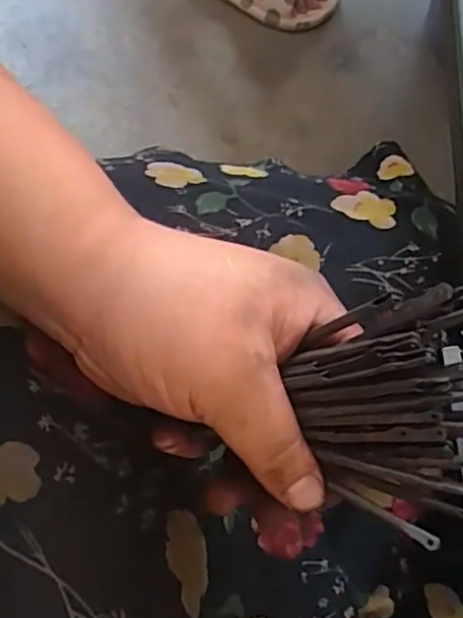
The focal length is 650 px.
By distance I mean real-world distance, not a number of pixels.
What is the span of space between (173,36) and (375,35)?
0.287 meters

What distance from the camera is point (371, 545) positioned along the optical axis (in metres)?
0.367

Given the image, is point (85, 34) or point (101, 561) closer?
point (101, 561)

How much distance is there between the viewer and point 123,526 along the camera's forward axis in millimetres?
251

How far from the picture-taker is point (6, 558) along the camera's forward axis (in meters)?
0.219

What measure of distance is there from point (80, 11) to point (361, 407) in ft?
2.928

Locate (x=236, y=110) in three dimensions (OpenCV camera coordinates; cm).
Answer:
(0.7, -27.2, 89.2)

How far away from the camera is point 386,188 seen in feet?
1.369

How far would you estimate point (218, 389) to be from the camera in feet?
0.667

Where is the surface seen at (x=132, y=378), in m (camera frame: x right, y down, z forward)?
(-0.032, 0.023, 0.215)

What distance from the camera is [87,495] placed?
0.245 meters

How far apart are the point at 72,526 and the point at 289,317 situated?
0.110m

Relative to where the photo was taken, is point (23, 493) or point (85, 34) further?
point (85, 34)

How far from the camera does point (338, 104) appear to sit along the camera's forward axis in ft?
2.920

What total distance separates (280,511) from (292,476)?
0.026 metres

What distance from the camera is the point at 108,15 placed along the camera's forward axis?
92.4 cm

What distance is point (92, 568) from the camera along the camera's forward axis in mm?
237

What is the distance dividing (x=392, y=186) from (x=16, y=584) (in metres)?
0.318

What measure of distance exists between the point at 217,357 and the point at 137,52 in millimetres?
817

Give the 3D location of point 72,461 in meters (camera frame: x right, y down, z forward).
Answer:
(-0.059, 0.057, 0.245)
